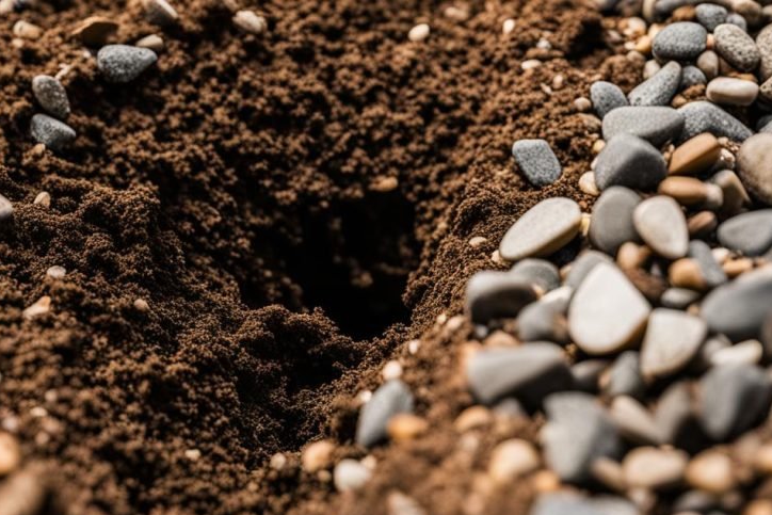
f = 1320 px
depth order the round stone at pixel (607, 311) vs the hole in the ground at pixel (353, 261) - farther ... hole in the ground
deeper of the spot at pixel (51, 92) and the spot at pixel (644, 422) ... spot at pixel (51, 92)
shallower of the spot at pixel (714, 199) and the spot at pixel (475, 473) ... spot at pixel (475, 473)
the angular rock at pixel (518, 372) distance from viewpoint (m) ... 0.318
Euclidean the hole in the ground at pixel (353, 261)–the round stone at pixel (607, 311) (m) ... 0.125
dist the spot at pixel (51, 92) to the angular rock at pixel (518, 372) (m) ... 0.175
